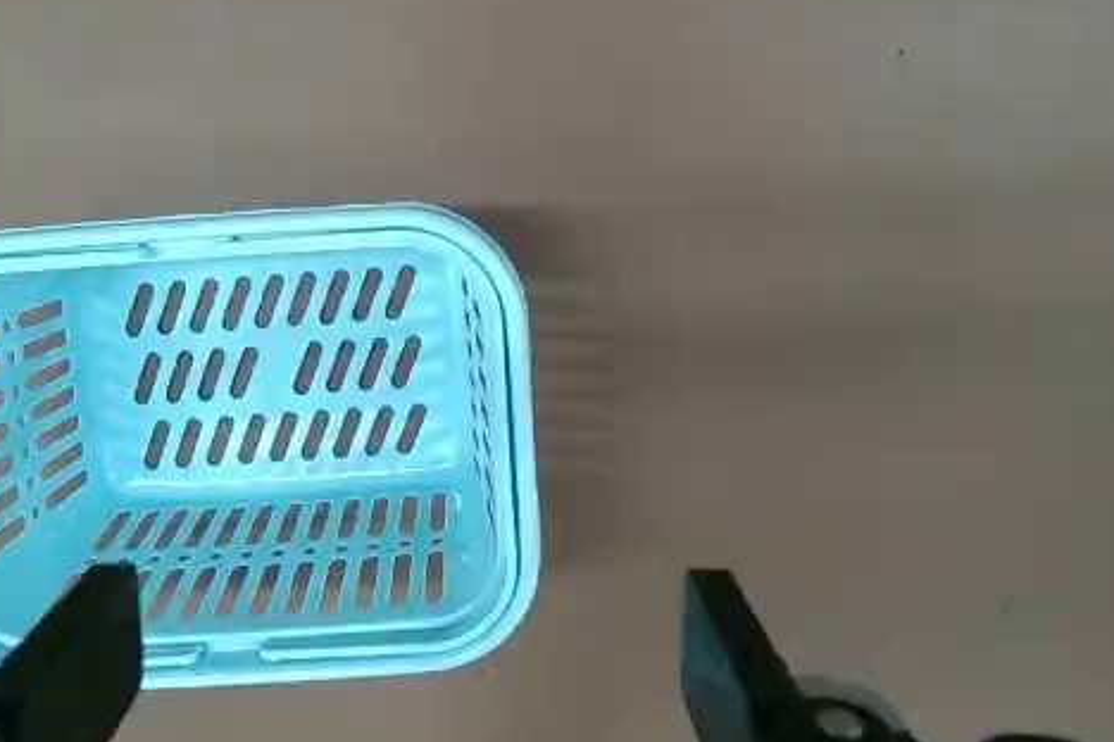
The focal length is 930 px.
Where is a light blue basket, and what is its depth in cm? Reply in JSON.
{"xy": [267, 407], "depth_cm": 62.7}
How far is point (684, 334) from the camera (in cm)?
62.1
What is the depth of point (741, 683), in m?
0.107
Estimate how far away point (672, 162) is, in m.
0.602
